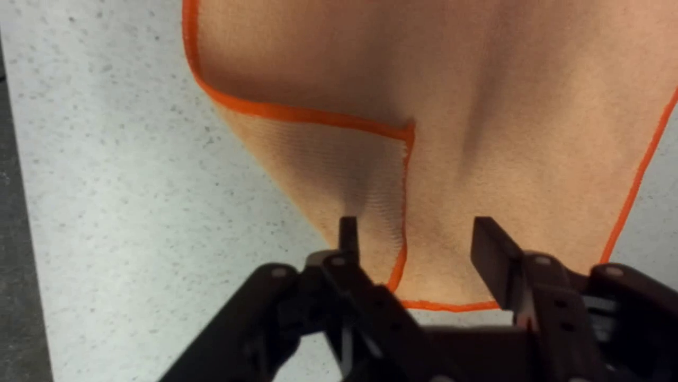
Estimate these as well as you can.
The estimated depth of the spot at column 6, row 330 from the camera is 6.8 inches.
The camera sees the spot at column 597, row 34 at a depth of 7.9 inches.
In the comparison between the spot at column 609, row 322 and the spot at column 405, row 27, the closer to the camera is the spot at column 609, row 322.
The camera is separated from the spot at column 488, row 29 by 7.2 inches.
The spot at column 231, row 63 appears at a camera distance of 6.3 inches.
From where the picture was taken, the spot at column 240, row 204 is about 7.2 inches away.
